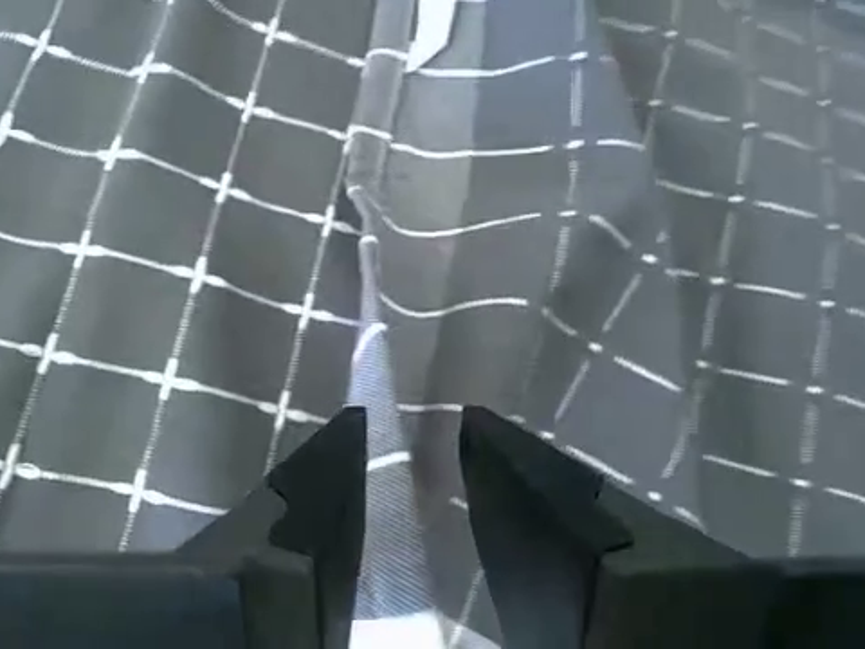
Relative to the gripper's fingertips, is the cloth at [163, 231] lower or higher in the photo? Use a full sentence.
The cloth at [163, 231] is higher in the photo.

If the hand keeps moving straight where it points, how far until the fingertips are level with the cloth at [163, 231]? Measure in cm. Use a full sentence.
Counting only the direction the gripper points, the cloth at [163, 231] is ahead of the jaw tips by 8.1 centimeters.

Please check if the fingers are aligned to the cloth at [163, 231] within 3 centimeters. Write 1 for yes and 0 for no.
0

